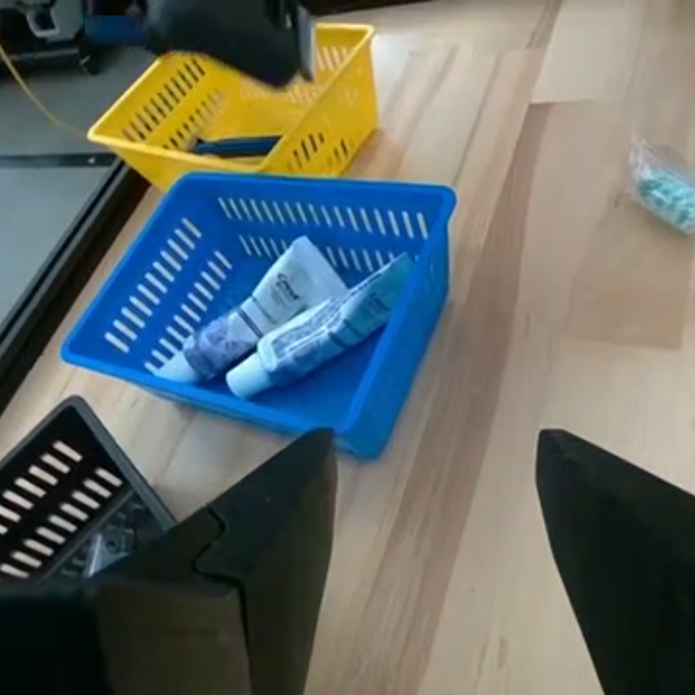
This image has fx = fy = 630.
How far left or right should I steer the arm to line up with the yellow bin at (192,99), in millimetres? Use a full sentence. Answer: Seen from the wrist camera, the yellow bin at (192,99) is offset from the fingertips by 139 mm to the left.
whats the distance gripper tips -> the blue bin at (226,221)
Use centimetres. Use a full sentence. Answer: Measured from the fingertips, the blue bin at (226,221) is 25 cm away.
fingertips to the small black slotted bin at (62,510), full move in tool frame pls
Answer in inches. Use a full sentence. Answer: The TCP reaches the small black slotted bin at (62,510) after a tool-frame translation of 6 in to the left, 4 in down and 5 in forward.
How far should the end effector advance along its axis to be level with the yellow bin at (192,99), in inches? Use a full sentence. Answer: In the gripper's forward direction, the gap from the tips to the yellow bin at (192,99) measures 14 in.
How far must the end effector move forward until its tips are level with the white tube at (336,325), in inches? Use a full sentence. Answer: Depth-wise, along the approach, the white tube at (336,325) lies in front of the fingers by 7 in.
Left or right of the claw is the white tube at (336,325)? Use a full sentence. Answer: Aligning the TCP with the white tube at (336,325) requires a shift to the left.
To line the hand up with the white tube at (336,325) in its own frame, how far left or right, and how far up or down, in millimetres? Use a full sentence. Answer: In the gripper frame, pointing the fingers straight at the white tube at (336,325) calls for a shift of 32 mm to the left and 27 mm down.
